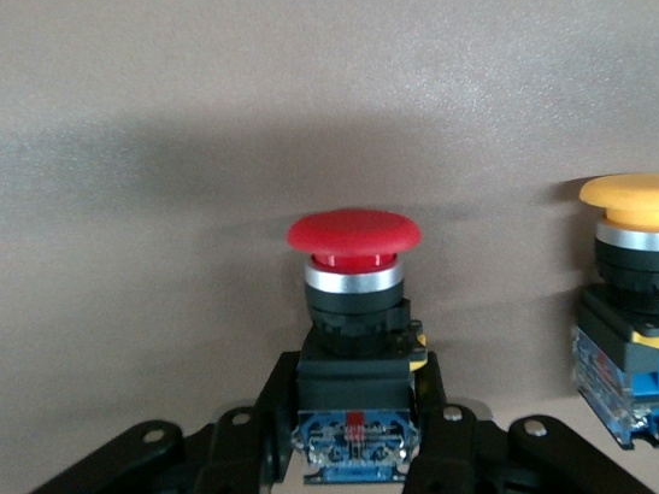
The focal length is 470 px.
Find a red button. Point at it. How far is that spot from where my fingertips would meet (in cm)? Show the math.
Where the fingertips would meet: at (357, 376), depth ~ 16.4 cm
Red button: at (346, 240), depth ~ 12.7 cm
Forward = object depth - fingertip depth = 12.7 - 16.4 = -3.7 cm
Right of the fingertips ~ -0.1 cm
Down from the fingertips ~ -5.1 cm
Total distance = sqrt(forward**2 + right**2 + down**2) = sqrt((-3.7)**2 + (-0.1)**2 + (-5.1)**2) = 6.3 cm
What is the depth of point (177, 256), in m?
0.153
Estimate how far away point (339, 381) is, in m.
0.132
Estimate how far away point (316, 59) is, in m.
0.144
